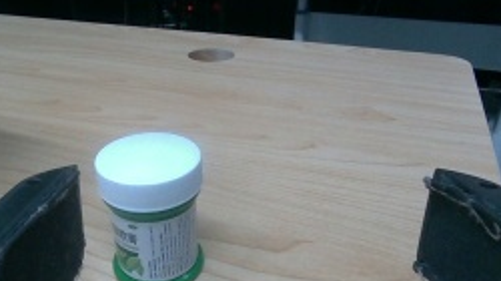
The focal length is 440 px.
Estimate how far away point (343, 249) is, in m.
0.199
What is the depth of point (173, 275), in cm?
17.8
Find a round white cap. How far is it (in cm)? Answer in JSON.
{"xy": [147, 165], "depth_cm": 16.1}
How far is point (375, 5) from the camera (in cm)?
165.3
